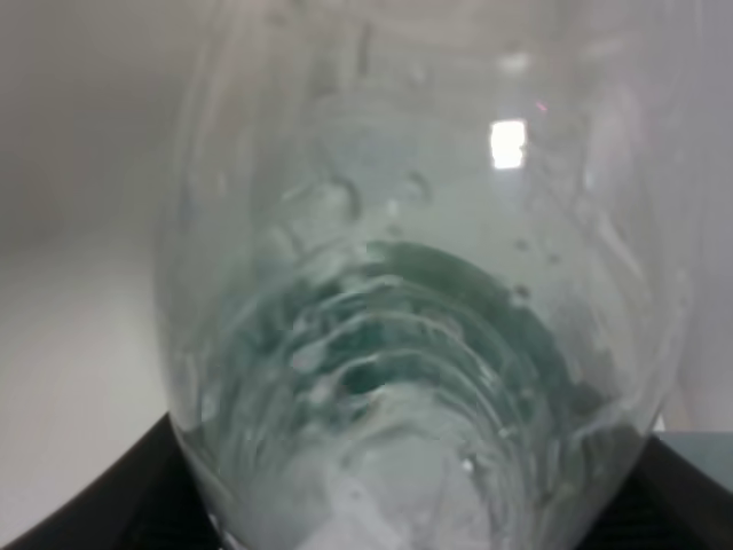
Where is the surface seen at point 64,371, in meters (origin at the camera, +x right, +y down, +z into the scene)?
(-0.088, 0.027, 0.205)

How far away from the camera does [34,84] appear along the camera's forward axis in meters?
0.21

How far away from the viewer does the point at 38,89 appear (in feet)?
0.69

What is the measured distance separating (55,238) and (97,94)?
49mm

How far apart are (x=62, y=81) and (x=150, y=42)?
1.35 inches

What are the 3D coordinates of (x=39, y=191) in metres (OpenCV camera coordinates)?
(-0.097, -0.026, 0.208)

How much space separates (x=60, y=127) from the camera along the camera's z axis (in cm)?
21.4

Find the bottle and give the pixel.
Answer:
[414, 285]

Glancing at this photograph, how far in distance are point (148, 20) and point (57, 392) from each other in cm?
12.6

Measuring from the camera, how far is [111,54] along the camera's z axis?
0.23m

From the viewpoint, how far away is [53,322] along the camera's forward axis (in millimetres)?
205

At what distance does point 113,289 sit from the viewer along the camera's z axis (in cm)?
21.7

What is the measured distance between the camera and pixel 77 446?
20.5 cm

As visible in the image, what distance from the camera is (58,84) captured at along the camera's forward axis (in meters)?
0.21
